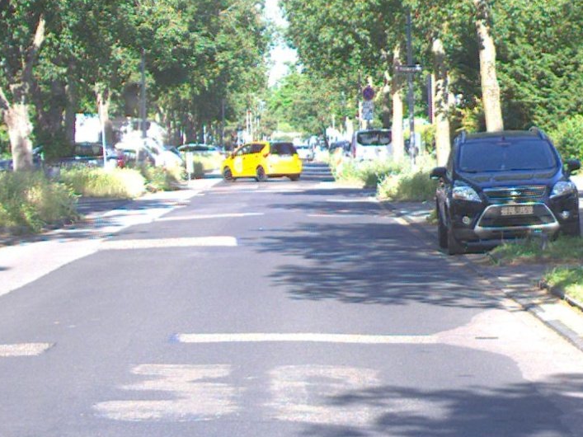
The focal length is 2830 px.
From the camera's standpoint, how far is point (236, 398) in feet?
54.8

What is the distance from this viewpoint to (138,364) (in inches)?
769

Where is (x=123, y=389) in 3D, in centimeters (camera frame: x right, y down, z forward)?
(-102, 103, 1722)

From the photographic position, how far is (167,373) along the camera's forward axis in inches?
733

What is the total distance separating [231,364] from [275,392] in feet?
6.99

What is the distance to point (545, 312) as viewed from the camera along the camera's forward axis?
83.6 feet

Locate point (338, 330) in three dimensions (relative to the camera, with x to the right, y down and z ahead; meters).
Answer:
(0.38, 0.91, 23.25)

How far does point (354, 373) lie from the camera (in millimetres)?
18535

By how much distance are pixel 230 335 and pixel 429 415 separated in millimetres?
6438

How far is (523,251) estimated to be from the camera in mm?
35276

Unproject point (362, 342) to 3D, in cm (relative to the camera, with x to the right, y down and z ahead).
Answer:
(54, 95, 2164)

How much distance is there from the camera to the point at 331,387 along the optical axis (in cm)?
1743

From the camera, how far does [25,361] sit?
1975cm

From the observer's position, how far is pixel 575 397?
1698cm
